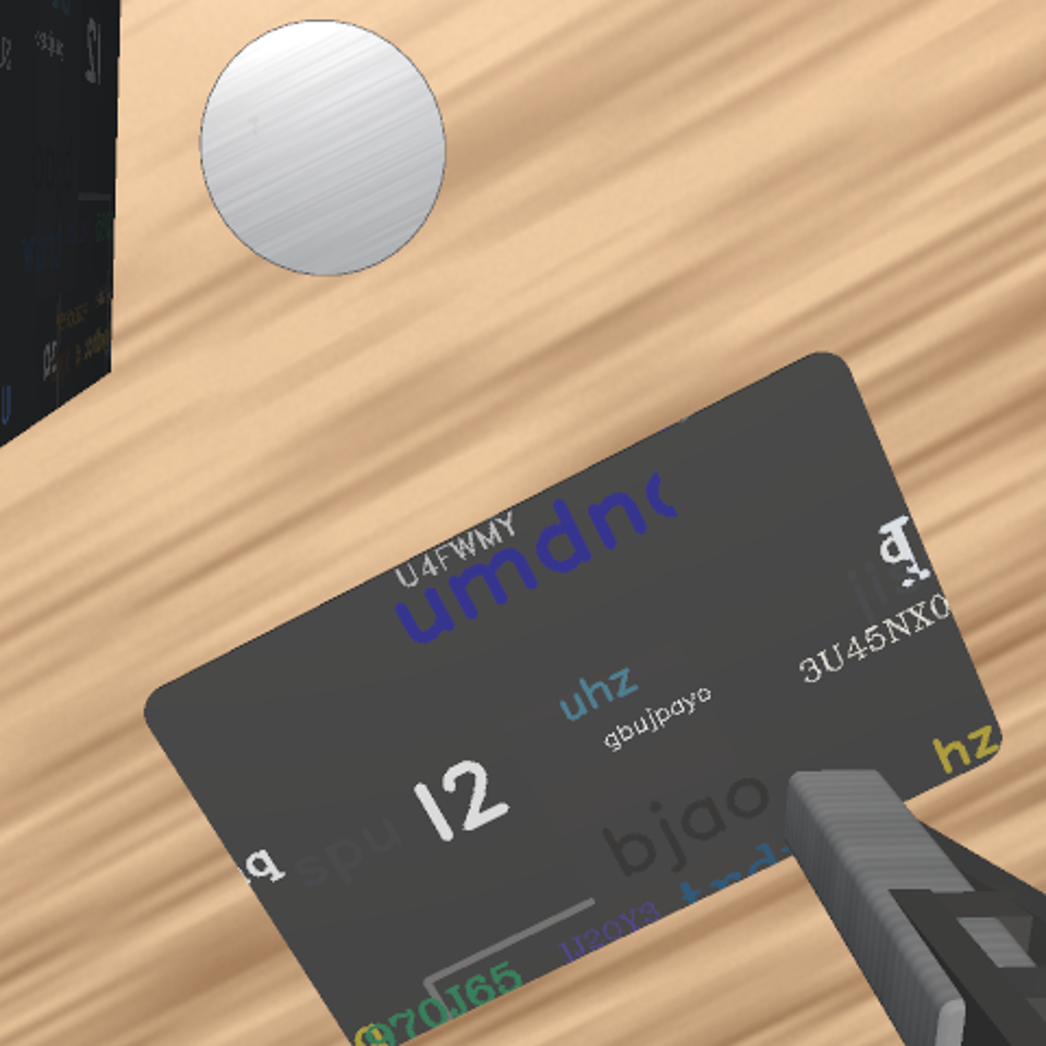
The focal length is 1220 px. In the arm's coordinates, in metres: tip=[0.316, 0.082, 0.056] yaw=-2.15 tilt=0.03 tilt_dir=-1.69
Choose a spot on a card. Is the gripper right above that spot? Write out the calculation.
Card: pixel (580, 707)
Going straight down, the gripper lands at: (310, 727)
Offset right in the picture ≈ 0.031 m
Offset up in the picture ≈ 0.001 m
Picture right, in the arm's axes = (cos(yaw), sin(yaw)) = (cos(-2.15), sin(-2.15)) = (-0.547, -0.837)
Picture up, in the arm's axes = (-sin(yaw), cos(yaw)) = (0.837, -0.547)
Move = offset right × picture right + offset up × picture up = 0.031 × (-0.547, -0.837) + 0.001 × (0.837, -0.547) = (-0.016, -0.026) m
New position = tip + move = (0.316, 0.082) + (-0.016, -0.026) = (0.300, 0.056) m
Distance to move = √((-0.016)² + (-0.026)²) = 0.031 m
Lined up (within 0.02 m)? 0.031 ≥ 0.02, so no
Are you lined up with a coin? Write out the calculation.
Coin: pixel (323, 147)
Going straight down, the gripper lands at: (310, 727)
Offset right in the picture ≈ 0.004 m
Offset up in the picture ≈ 0.062 m
Picture right, in the arm's axes = (cos(yaw), sin(yaw)) = (cos(-2.15), sin(-2.15)) = (-0.547, -0.837)
Picture up, in the arm's axes = (-sin(yaw), cos(yaw)) = (0.837, -0.547)
Move = offset right × picture right + offset up × picture up = 0.004 × (-0.547, -0.837) + 0.062 × (0.837, -0.547) = (0.050, -0.037) m
New position = tip + move = (0.316, 0.082) + (0.050, -0.037) = (0.366, 0.045) m
Distance to move = √(0.050² + (-0.037)²) = 0.062 m
Lined up (within 0.02 m)? 0.062 ≥ 0.02, so no
